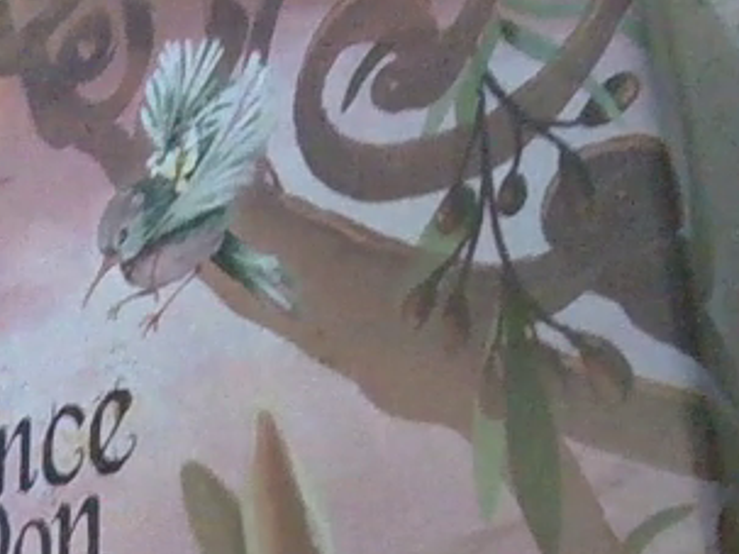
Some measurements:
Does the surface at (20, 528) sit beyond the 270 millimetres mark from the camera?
nope
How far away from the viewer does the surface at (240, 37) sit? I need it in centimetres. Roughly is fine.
12 centimetres
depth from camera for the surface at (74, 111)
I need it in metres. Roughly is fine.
0.14 metres
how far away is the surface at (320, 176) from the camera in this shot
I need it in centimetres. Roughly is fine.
11 centimetres
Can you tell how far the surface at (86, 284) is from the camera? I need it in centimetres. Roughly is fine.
13 centimetres
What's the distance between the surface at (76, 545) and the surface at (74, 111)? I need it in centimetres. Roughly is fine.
6 centimetres
